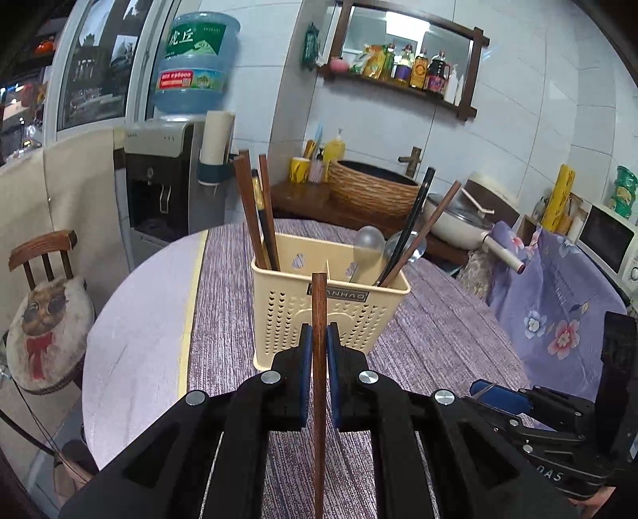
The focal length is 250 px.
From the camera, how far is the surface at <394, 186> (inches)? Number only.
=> 29.0
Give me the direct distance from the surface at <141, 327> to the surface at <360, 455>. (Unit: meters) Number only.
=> 0.324
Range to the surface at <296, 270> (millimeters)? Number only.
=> 268
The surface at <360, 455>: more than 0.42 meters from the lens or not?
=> no
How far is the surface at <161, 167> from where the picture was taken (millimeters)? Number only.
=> 598
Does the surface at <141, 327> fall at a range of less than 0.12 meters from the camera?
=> no
